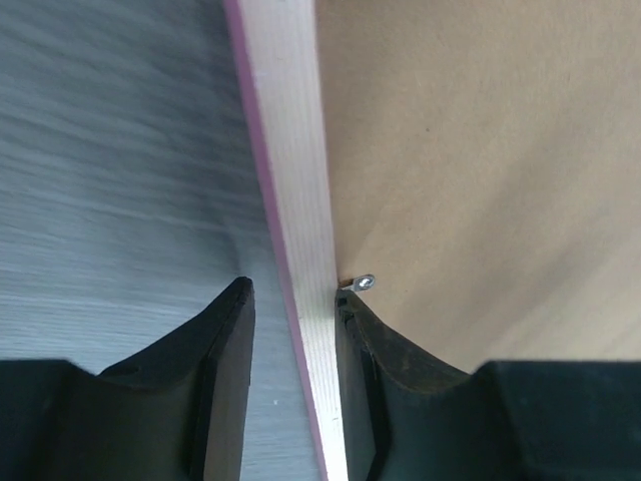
Find the depth of the point at column 151, row 122. Answer in centimetres.
10.9

Find the depth of the point at column 578, row 65. Answer in centimetres.
14.6

Find the depth of the point at column 431, row 314. Answer in centimetres.
19.9

Find the depth of the point at column 551, row 256. Answer in centimetres.
21.0

Find the depth of the point at column 246, row 283. Answer in centimetres.
14.0

Find the depth of the point at column 455, row 308. Answer in centimetres.
20.4

